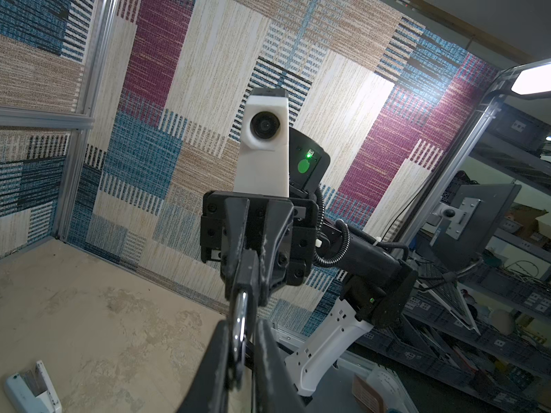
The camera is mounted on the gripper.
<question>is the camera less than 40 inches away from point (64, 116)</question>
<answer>yes</answer>
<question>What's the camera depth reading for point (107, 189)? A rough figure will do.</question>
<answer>27 inches</answer>
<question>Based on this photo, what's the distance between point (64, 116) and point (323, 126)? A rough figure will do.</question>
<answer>27 inches</answer>
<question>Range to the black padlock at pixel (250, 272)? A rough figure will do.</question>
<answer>4 inches</answer>
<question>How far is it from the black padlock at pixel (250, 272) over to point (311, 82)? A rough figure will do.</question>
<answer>25 inches</answer>
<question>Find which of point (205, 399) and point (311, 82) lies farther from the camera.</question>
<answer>point (311, 82)</answer>
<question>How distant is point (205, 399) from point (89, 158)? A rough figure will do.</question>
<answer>33 inches</answer>
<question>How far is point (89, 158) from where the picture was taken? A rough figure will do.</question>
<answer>26 inches</answer>
